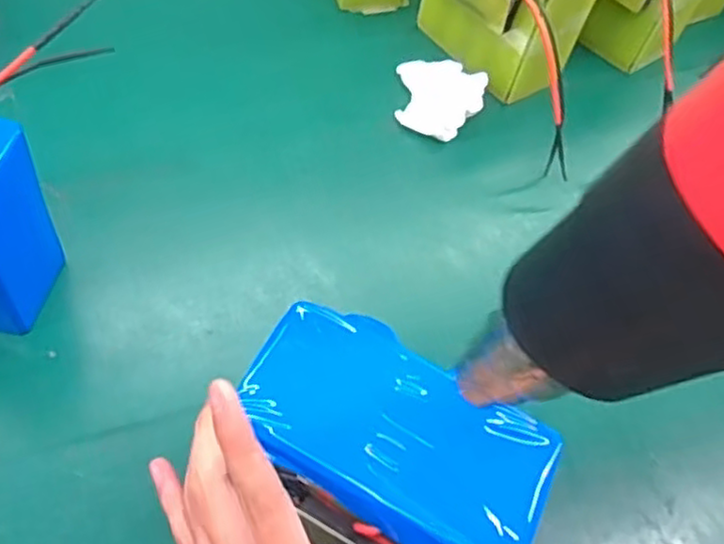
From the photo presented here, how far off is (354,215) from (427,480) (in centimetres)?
30.3

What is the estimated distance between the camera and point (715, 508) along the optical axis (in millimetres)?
488

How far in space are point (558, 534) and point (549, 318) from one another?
29.2 cm

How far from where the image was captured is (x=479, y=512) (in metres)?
0.316

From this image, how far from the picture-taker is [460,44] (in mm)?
690

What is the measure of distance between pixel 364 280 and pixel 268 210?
0.100 m

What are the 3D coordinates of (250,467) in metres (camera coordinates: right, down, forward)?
(-0.046, 0.076, 0.277)

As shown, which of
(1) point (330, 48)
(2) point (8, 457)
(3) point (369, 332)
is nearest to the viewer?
(3) point (369, 332)

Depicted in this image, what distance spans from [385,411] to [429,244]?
0.265 meters

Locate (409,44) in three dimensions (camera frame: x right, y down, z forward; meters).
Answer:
(0.044, -0.234, 0.704)

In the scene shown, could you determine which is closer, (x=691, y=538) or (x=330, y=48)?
(x=691, y=538)

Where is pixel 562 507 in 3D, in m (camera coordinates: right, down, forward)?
(0.120, 0.144, 0.470)

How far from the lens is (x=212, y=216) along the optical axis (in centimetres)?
55.4

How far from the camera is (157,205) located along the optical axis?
0.549 metres

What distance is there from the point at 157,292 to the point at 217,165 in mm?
133

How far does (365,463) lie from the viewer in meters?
0.317

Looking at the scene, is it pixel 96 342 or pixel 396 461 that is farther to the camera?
pixel 96 342

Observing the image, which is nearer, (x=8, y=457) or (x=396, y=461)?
(x=396, y=461)

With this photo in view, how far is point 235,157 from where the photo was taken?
1.935 ft

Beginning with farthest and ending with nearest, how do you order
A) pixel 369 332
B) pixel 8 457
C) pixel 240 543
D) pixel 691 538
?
1. pixel 691 538
2. pixel 8 457
3. pixel 369 332
4. pixel 240 543

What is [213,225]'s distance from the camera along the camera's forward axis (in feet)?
1.807

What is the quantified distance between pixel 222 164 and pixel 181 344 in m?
0.173

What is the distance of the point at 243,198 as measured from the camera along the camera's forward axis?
0.569 metres
